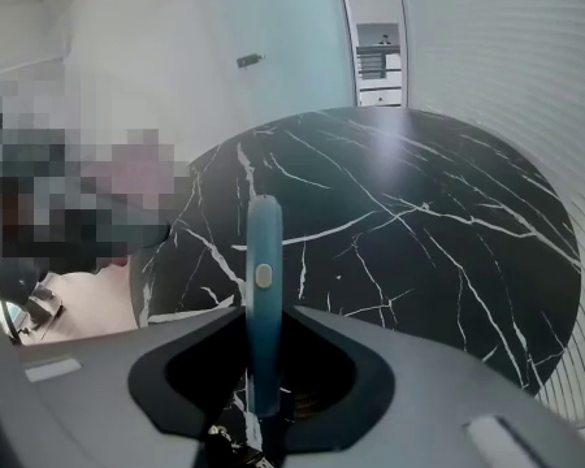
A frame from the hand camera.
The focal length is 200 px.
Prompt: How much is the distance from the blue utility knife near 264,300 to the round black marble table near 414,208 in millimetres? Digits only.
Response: 224

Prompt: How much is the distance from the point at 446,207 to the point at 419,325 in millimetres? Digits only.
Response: 160

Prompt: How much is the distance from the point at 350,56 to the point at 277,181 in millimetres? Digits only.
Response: 1664

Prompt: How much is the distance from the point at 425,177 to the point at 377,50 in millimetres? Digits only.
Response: 2075

